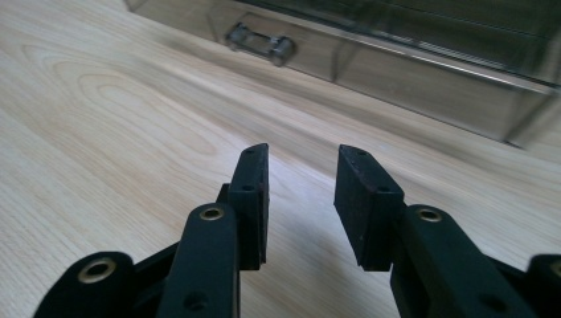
Q1. How far from the camera would you say the drawer handle @ (259, 41) is in mm? Just the number.
A1. 131

Q2. In the actual world, the drawer handle @ (259, 41) is how far from the point at (319, 235) in mm? Just the number.
A2. 90

Q3. Kindly provide the distance between the point at (488, 157) and the point at (144, 110). I need it in mm. Just the number.
A3. 190

Q4. Which one is more in the foreground, the point at (319, 235) or the point at (397, 223)?
A4. point at (397, 223)

